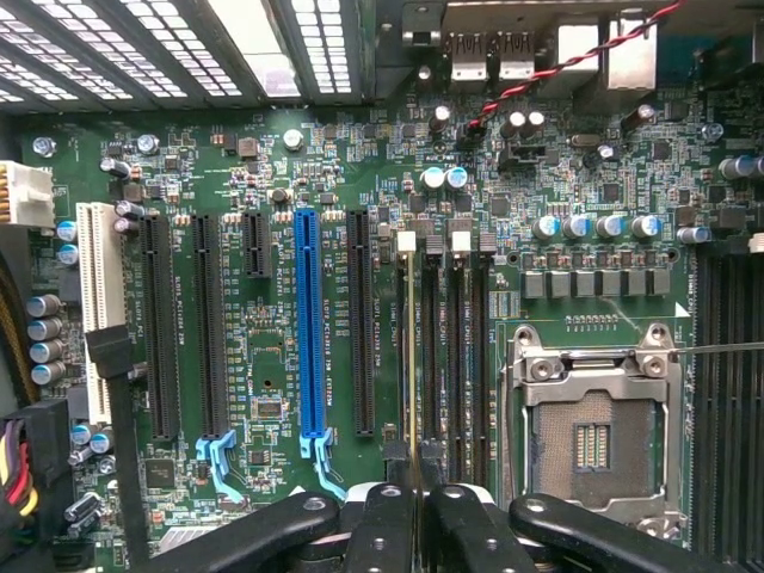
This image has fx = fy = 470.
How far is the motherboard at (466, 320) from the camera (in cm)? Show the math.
Real span ≈ 26.4 cm
Opposite edges: (56, 339), (693, 311)
Span in the image = √((693 − 56)² + (339 − 311)²) = 638 px
Distance = focal length × real span / span in the image = 470 × 26.4 / 638 = 19.4 cm
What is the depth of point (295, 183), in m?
0.189
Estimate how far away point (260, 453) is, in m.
0.195
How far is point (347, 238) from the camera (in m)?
0.184
